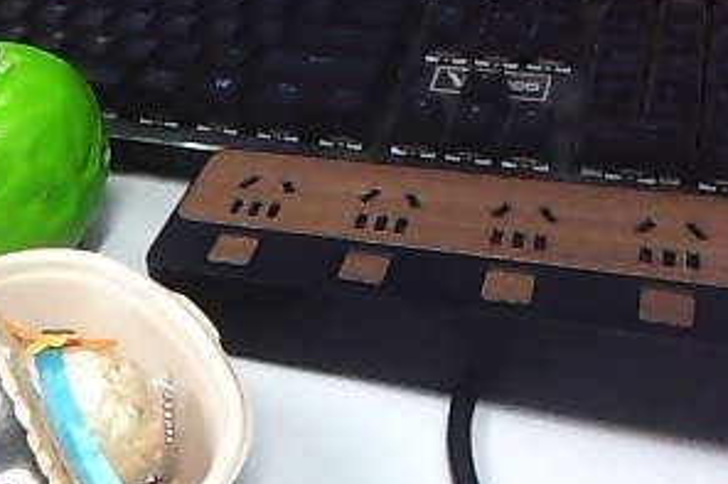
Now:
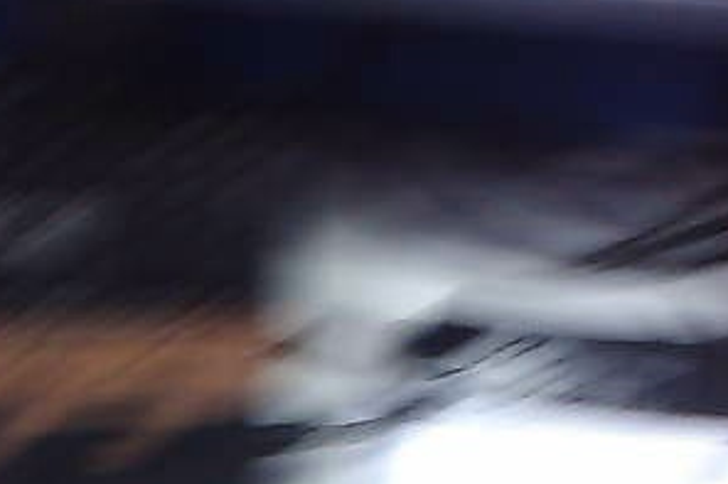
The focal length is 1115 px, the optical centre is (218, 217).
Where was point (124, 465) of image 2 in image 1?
[622, 347]
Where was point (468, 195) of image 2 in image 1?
out of view
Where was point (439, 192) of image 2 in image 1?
out of view
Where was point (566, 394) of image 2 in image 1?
out of view
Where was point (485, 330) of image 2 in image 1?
out of view
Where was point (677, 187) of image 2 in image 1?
out of view
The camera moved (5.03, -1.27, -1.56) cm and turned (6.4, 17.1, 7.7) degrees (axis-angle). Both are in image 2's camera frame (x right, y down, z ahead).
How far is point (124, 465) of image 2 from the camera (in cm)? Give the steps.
In image 1: (622, 347)
Lens distortion: small
With the camera's turn undone = (622, 347) rotated by (-6.4, -17.1, -7.7) degrees = (298, 432)
Parallax in x = 298 - 124 = 174 px
Pixels from centre = 298 - 218 = 80 px
Depth = (focal length · move right - pixels from centre · move ahead) / parallax = (1115 · 5.03 - 80 · (-1.56)) / 174 = (5608.45 - (-124.8)) / 174 = 5733.25 / 174 = 32.9 cm
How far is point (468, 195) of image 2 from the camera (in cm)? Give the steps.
In image 1: out of view, so can't triangulate
Estimated depth ≈ 52.7 cm
